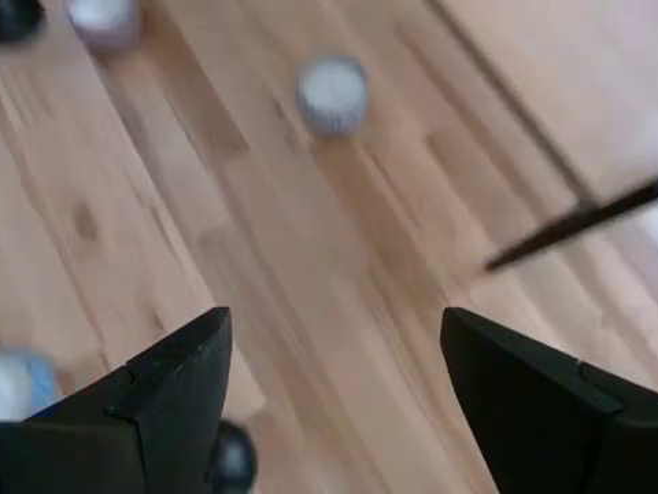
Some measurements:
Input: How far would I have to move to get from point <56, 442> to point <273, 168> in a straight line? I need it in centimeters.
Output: 35.9 cm
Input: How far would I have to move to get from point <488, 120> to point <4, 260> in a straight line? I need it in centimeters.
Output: 43.7 cm
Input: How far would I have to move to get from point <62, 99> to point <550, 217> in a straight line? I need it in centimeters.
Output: 44.8 cm
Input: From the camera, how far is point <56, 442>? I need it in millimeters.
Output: 39 mm
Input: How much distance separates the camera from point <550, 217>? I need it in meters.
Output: 0.391 m
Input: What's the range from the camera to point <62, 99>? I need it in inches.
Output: 15.4 in
